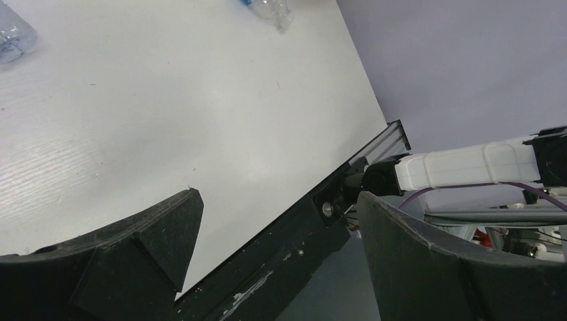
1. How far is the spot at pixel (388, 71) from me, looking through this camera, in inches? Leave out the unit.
30.3
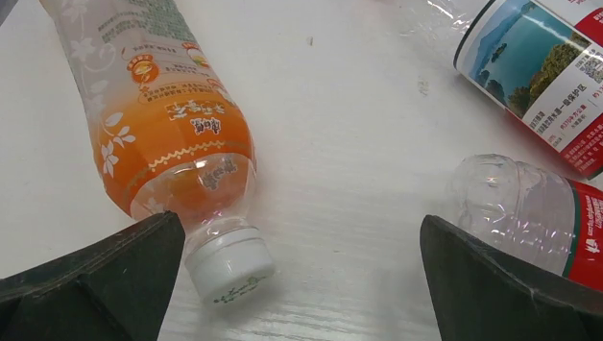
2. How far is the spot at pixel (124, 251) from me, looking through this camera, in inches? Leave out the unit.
4.2
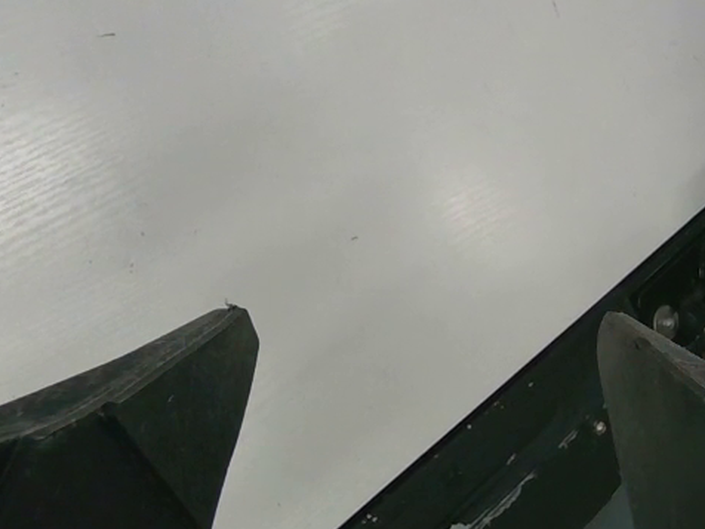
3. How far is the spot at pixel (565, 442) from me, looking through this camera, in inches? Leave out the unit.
18.2
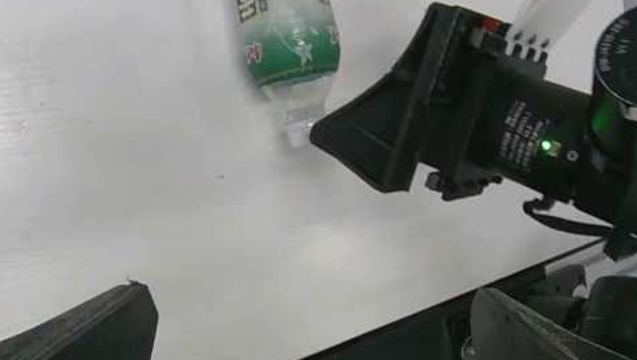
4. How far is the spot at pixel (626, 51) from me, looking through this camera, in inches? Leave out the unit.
8.7
